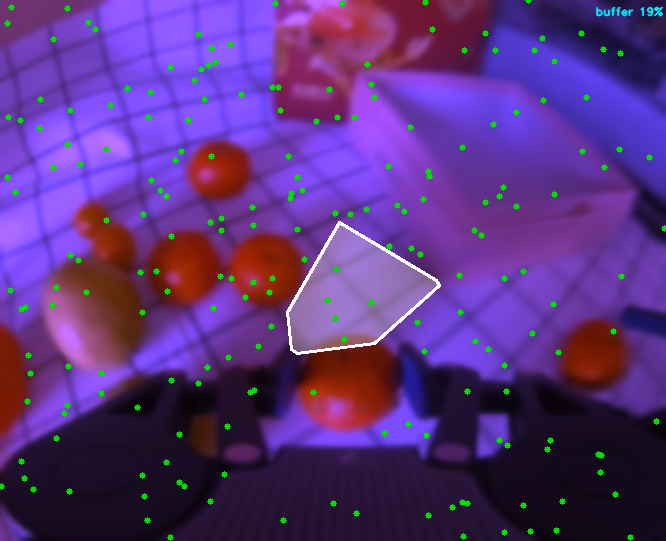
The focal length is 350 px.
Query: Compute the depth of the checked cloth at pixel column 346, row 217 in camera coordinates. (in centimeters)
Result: Roughly 26.4 cm.
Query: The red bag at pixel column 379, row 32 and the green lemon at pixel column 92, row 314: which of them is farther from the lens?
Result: Farther: the red bag
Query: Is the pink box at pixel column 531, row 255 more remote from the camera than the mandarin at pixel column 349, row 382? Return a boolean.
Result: true
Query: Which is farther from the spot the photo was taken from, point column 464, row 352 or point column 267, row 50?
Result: point column 267, row 50
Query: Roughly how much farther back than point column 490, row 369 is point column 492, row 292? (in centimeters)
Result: Just about 3.6 cm.
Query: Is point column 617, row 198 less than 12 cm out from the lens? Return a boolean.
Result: false
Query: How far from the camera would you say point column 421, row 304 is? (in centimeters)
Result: Approximately 22.0 cm.
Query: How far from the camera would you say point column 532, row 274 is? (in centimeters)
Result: Around 24.0 cm.
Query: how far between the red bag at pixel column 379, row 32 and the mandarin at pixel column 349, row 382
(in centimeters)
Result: About 30.5 cm.
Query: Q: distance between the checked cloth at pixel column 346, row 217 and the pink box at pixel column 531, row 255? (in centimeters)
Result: 14.0 cm
